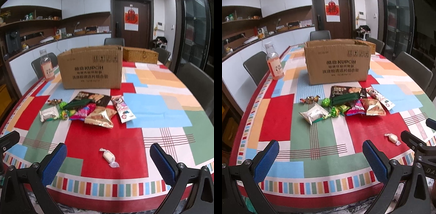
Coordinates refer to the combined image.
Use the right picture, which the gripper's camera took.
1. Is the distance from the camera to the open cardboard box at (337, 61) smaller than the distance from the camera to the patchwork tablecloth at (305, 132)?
no
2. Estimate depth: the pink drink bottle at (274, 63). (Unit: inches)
about 15.2in
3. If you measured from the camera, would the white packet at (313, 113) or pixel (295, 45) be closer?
the white packet at (313, 113)
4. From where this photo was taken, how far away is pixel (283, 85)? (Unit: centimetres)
about 40.1cm
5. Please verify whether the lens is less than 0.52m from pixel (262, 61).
no
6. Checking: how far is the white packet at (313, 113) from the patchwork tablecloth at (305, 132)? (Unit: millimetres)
about 51mm
